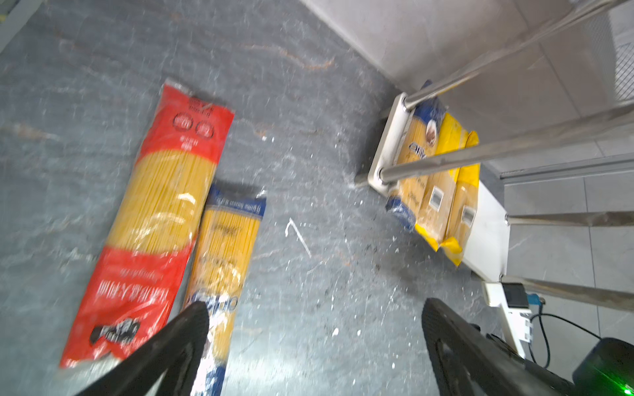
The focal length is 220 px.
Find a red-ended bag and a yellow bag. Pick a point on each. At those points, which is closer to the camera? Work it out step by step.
Red-ended bag: pixel (137, 277), depth ≈ 22.8 cm
Yellow bag: pixel (465, 197), depth ≈ 44.3 cm
Compare the depths: 22.8 < 44.3
Answer: red-ended bag
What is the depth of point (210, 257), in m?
0.266
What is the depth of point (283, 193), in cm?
35.5
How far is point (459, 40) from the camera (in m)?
0.441
